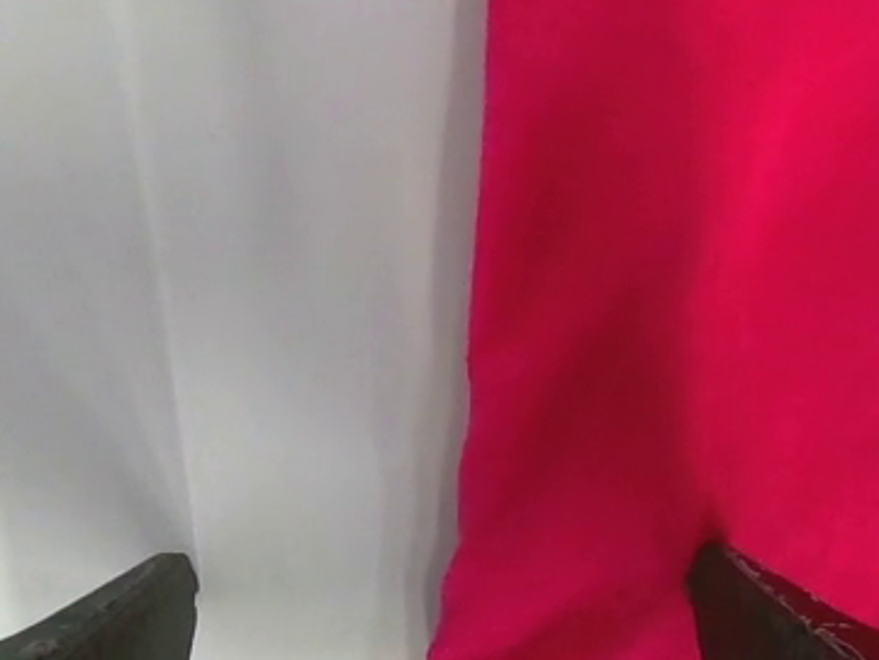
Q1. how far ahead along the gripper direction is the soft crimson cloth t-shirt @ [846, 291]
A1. The soft crimson cloth t-shirt @ [846, 291] is 1.9 cm ahead.

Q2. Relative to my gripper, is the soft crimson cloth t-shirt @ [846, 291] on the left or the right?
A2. Should be right.

